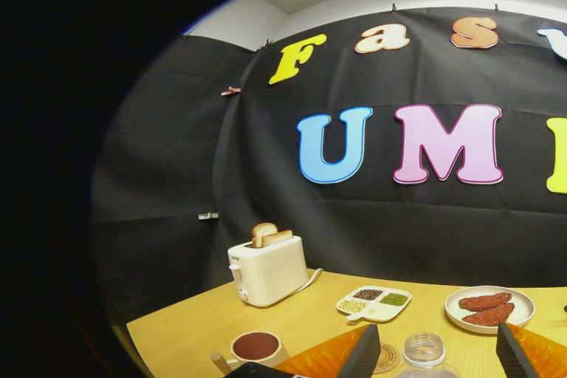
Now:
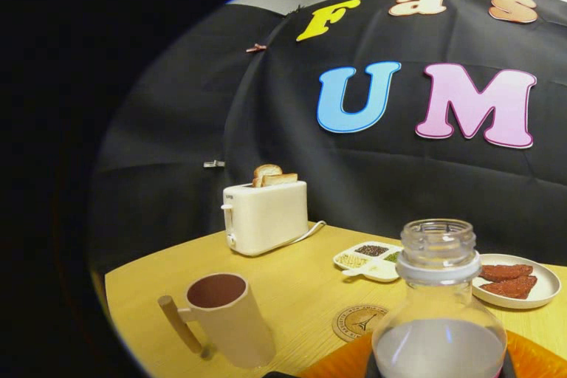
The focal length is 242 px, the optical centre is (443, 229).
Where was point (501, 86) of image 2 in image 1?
[468, 123]
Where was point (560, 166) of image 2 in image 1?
[531, 194]
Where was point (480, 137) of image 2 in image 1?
[453, 178]
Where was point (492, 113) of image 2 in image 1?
[462, 152]
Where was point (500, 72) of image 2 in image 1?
[466, 108]
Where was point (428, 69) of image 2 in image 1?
[398, 112]
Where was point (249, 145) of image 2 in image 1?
[240, 196]
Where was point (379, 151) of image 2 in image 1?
[362, 199]
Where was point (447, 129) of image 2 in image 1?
[423, 173]
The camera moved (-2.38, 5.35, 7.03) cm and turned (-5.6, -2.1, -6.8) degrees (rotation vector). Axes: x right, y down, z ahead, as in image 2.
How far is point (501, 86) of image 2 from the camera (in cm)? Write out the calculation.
Same point in image 1: (468, 123)
Lens distortion: too large to triangulate
Estimated depth ≈ 59.0 cm
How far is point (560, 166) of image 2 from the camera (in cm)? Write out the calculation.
Same point in image 1: (531, 194)
Lens distortion: too large to triangulate
Estimated depth ≈ 62.7 cm
